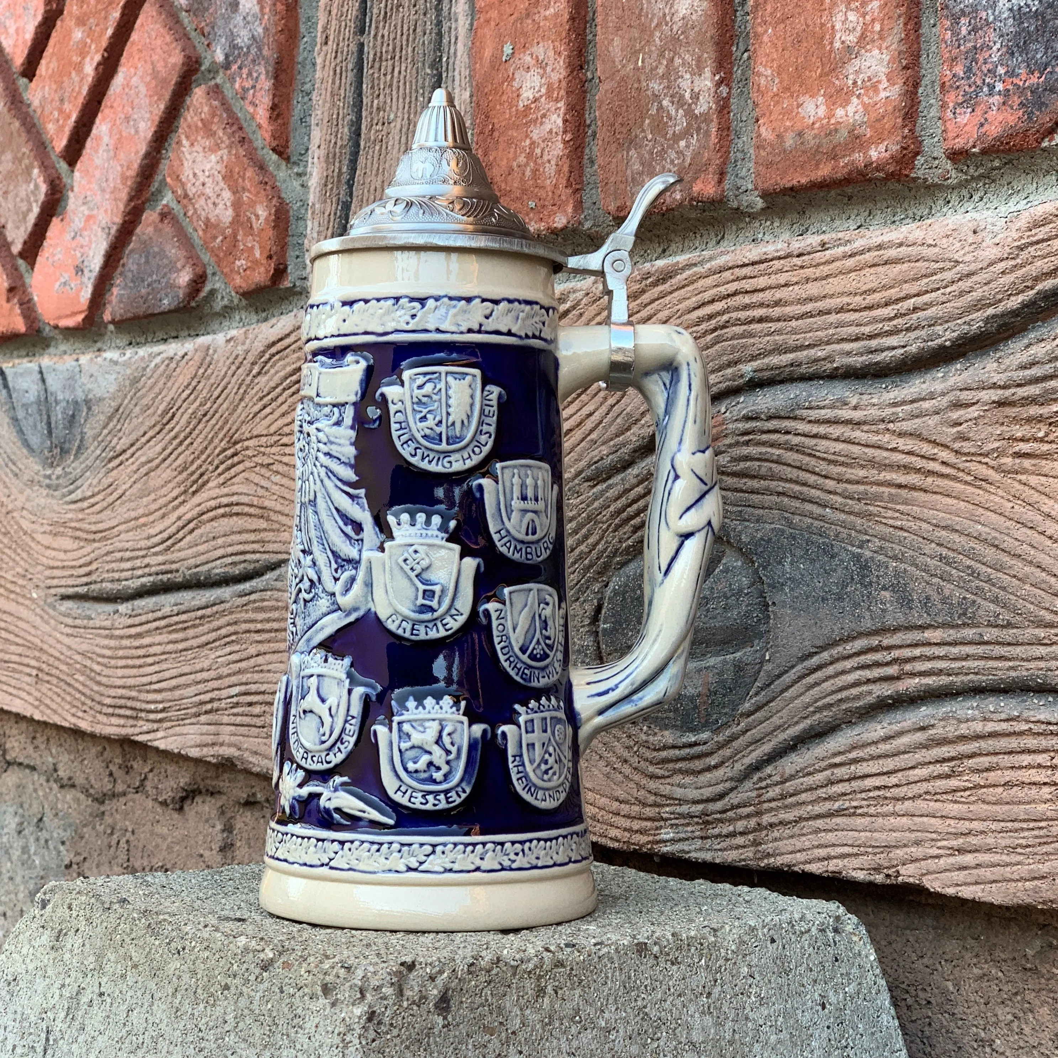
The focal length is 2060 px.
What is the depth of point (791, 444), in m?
0.676
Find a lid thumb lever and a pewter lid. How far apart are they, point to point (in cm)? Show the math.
Lid thumb lever: pixel (619, 280), depth ~ 63.8 cm
Pewter lid: pixel (440, 198), depth ~ 62.4 cm
Offset across the image ~ 5.9 cm
Depth offset = 63.8 - 62.4 = 1.4 cm
Total distance = sqrt(offset across the image**2 + depth offset**2) = sqrt(5.9**2 + 1.4**2) = 6.1 cm
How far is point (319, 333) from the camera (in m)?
0.629
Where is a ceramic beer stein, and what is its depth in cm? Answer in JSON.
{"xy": [463, 559], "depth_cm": 60.9}
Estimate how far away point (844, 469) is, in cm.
66.2
